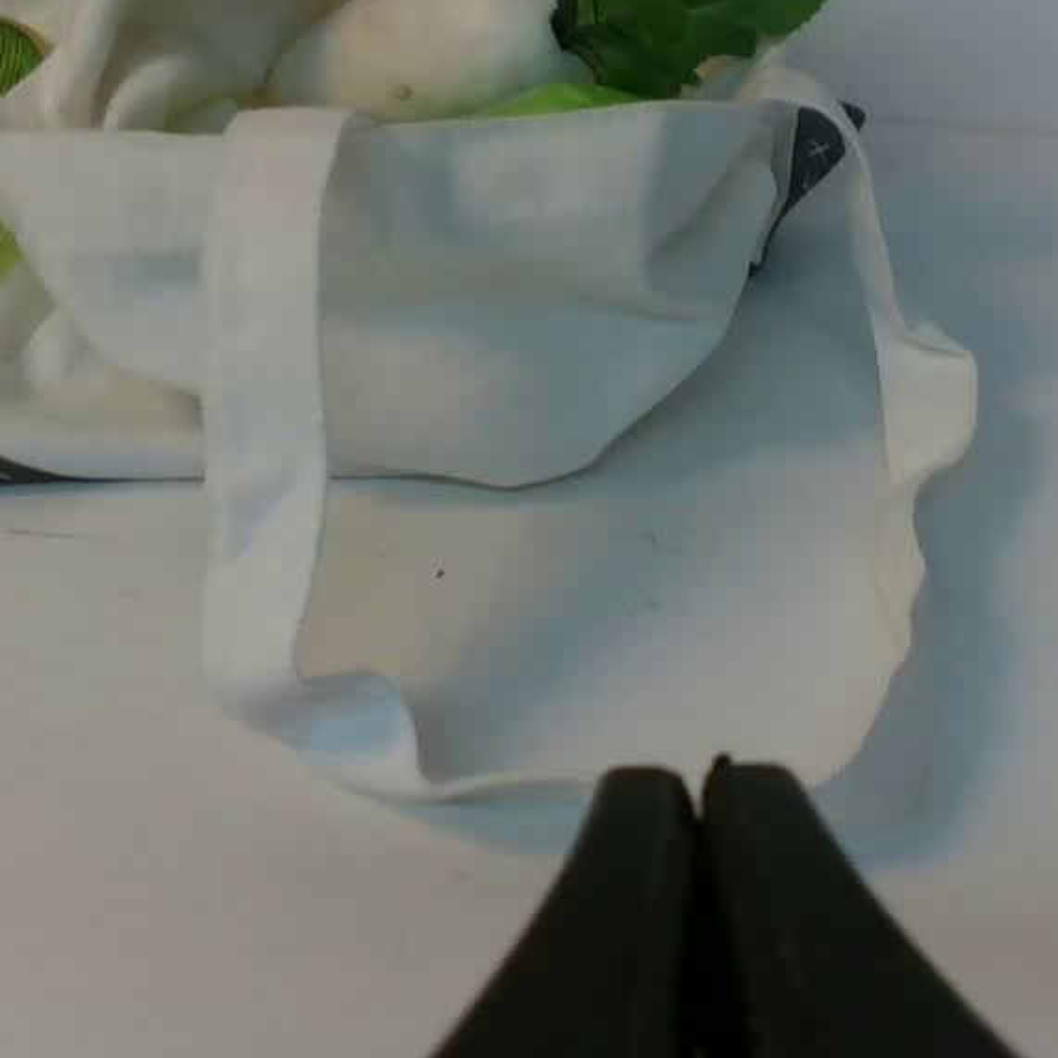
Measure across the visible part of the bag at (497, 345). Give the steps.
Physical size ≈ 24.2 cm
Edge pixels: (52, 56), (908, 612)
Size in pixels = √((908 - 52)² + (612 - 56)²) = 1021 px
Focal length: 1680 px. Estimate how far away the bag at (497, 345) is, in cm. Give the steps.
Distance from the camera = focal length × physical size / size in pixels = 1680 × 24.2 / 1021 = 39.8 cm
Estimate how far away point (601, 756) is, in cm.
33.3
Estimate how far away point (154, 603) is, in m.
0.36
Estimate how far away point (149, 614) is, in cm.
36.1
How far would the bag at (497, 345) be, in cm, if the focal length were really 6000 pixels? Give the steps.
Distance from the camera = focal length × physical size / size in pixels = 6000 × 24.2 / 1021 = 142.2 cm
